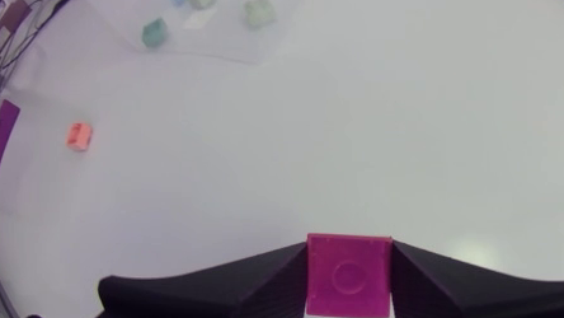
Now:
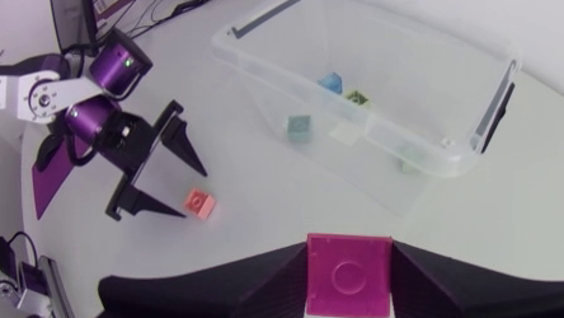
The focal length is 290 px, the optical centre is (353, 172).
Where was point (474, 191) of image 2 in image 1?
[334, 21]
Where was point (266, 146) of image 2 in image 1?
[129, 62]
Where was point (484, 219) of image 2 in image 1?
[352, 40]
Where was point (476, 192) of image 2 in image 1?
[338, 21]
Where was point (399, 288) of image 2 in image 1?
on the gripper
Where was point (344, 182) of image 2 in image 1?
[198, 56]
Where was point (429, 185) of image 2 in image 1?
[284, 28]
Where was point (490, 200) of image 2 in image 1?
[356, 24]
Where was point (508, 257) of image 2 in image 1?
[392, 68]
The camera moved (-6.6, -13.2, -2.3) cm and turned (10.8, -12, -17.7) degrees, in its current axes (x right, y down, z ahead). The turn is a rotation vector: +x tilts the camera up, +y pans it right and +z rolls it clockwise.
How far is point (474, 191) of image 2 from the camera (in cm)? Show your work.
Same point in image 1: (334, 21)
Lens distortion: too large to triangulate
Depth ≈ 35.2 cm
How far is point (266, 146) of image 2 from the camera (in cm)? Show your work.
Same point in image 1: (129, 62)
Lens distortion: too large to triangulate
Depth ≈ 39.9 cm
